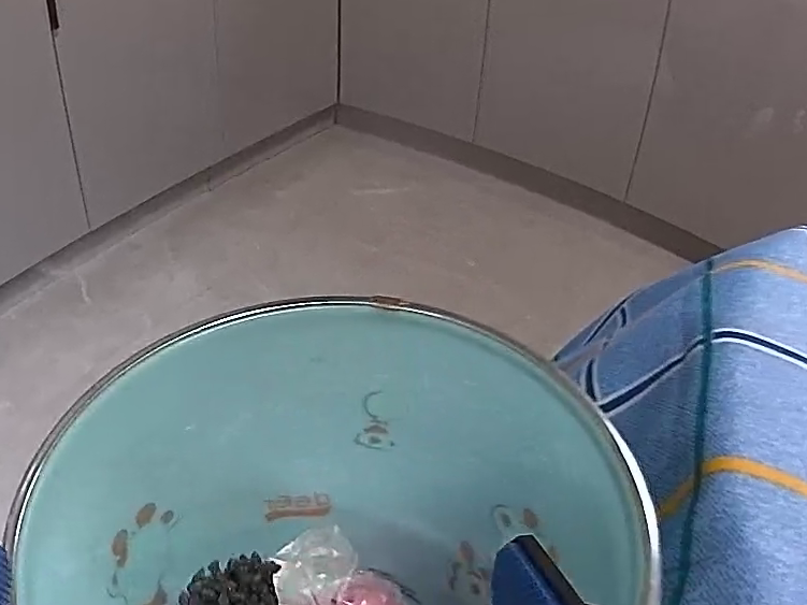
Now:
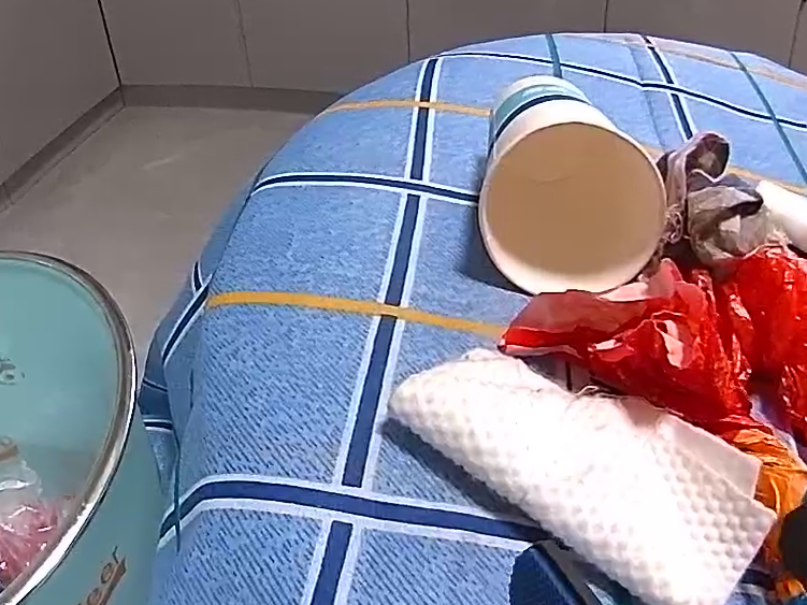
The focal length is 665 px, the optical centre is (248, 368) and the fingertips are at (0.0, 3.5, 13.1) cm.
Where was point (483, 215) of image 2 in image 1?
out of view
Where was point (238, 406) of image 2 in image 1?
[774, 590]
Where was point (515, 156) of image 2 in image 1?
out of view
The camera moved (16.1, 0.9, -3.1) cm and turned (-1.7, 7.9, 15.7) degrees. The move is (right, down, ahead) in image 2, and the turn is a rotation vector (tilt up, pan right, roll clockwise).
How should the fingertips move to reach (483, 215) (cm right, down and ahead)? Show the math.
Same point in image 1: out of view, so can't triangulate
Depth by eye: about 21.6 cm
Right of the camera: about 8.1 cm
Down from the camera: about -5.3 cm
From the fingertips = (right, down, depth) - fingertips = (8.1, -5.3, 21.6) - (0.0, 3.5, 13.1) = (8.1, -8.8, 8.5) cm
Between the fingers? no
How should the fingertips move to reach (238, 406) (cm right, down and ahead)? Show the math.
Same point in image 1: (774, 590)
Lens distortion: too large to triangulate
Depth by eye: about 20.8 cm
Right of the camera = (x - centre x) * depth / focal length = (238 - 248) * 20.8 / 665 = -0.3 cm
Down from the camera = (y - centre y) * depth / focal length = (406 - 368) * 20.8 / 665 = 1.2 cm
From the fingertips = (right, down, depth) - fingertips = (-0.3, 1.2, 20.8) - (0.0, 3.5, 13.1) = (-0.3, -2.3, 7.7) cm
Between the fingers? no
